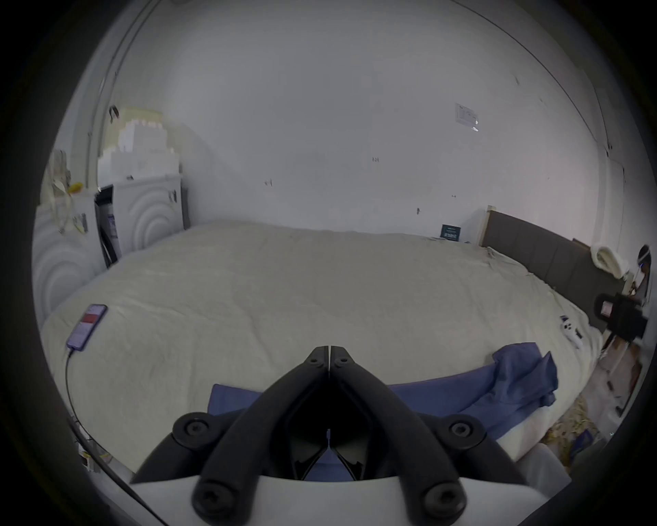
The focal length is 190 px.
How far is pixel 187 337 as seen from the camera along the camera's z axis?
0.946ft

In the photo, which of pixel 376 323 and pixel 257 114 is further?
pixel 257 114

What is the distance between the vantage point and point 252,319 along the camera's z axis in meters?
0.37

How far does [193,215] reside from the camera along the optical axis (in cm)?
115.5

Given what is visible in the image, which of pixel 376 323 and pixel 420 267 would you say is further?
pixel 420 267

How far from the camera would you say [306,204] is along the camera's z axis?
1.16m

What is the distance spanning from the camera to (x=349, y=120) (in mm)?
956

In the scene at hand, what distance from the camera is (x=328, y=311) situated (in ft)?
1.40

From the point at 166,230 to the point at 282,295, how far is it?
38.72 inches

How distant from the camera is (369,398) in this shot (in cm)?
6.1

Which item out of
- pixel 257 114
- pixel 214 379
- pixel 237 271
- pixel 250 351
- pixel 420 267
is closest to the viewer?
pixel 214 379

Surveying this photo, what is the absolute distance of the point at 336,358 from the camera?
0.305 feet

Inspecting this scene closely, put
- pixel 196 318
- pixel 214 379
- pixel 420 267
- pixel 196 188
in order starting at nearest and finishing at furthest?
1. pixel 214 379
2. pixel 196 318
3. pixel 420 267
4. pixel 196 188

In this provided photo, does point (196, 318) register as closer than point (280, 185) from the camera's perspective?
Yes

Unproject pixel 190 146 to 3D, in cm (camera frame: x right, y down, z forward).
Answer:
(-95.9, -81.6, 95.4)

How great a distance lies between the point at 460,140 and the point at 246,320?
1579 millimetres

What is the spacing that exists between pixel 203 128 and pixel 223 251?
1.01 meters

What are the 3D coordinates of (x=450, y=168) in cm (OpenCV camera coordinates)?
(83.2, -65.1, 105.5)

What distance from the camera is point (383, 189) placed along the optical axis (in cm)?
112.6

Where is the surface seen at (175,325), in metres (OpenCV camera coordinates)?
(-0.319, 0.127, 0.307)

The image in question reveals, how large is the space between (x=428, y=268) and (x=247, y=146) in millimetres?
1209

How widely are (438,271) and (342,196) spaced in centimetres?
72.3

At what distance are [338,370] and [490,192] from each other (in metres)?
1.73
